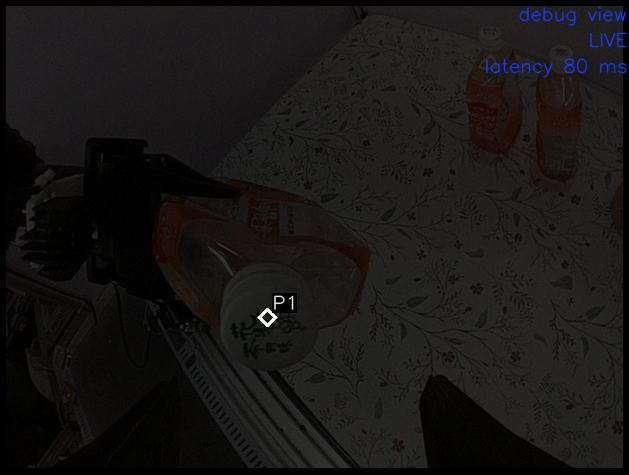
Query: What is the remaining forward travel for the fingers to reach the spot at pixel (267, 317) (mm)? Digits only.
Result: 13
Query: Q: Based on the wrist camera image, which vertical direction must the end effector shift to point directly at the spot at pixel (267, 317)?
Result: up
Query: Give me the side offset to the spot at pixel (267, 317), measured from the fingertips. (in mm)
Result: 9 to the left
